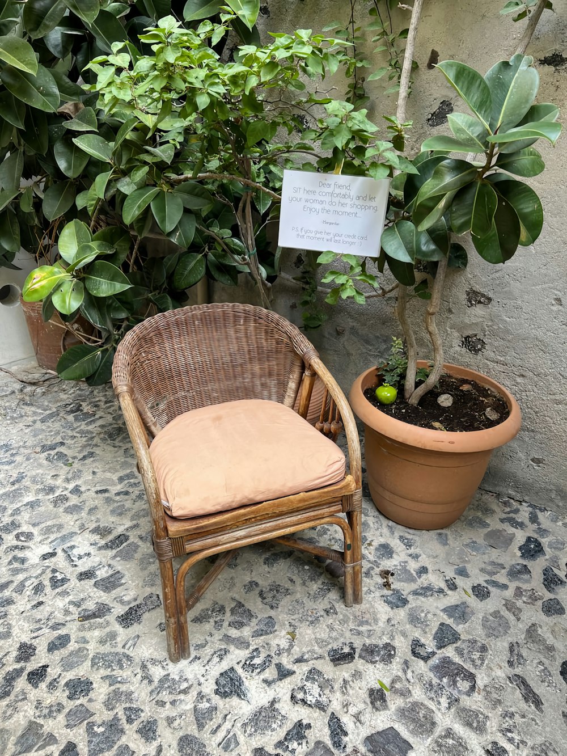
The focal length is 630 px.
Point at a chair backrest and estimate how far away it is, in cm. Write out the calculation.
Pixel: (210, 359)
Edges: (113, 372), (312, 347)
Apparent size = √((312 − 113)² + (372 − 347)²) = 201 px
Real size ≈ 52.6 cm
Distance from the camera = focal length × real size / apparent size = 630 × 52.6 / 201 = 164.9 cm
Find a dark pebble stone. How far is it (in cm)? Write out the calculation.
Pixel: (453, 676)
Edges: (432, 661), (474, 691)
Apparent size = √((474 − 432)² + (691 − 661)²) = 52 px
Real size ≈ 11.1 cm
Distance from the camera = focal length × real size / apparent size = 630 × 11.1 / 52 = 134.5 cm
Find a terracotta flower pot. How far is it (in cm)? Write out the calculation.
Pixel: (426, 457)
Edges: (367, 472), (517, 431)
Apparent size = √((517 − 367)² + (472 − 431)²) = 156 px
Real size ≈ 40.9 cm
Distance from the camera = focal length × real size / apparent size = 630 × 40.9 / 156 = 165.2 cm
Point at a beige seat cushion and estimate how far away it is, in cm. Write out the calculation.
Pixel: (240, 456)
Edges: (154, 465), (339, 449)
Apparent size = √((339 − 154)² + (465 − 449)²) = 186 px
Real size ≈ 40.8 cm
Distance from the camera = focal length × real size / apparent size = 630 × 40.8 / 186 = 138.2 cm
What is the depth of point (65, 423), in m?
2.231
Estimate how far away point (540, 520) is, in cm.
180.2
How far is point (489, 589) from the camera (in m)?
1.571
